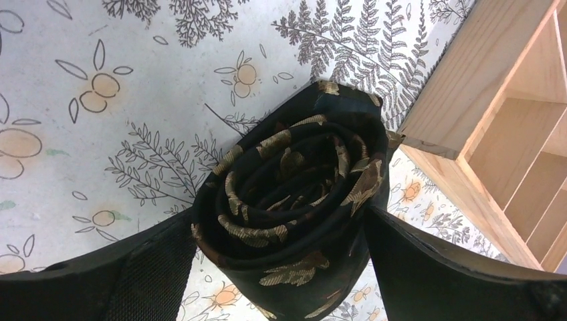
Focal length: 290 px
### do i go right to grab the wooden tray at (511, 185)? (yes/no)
yes

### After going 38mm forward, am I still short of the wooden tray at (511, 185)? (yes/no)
yes

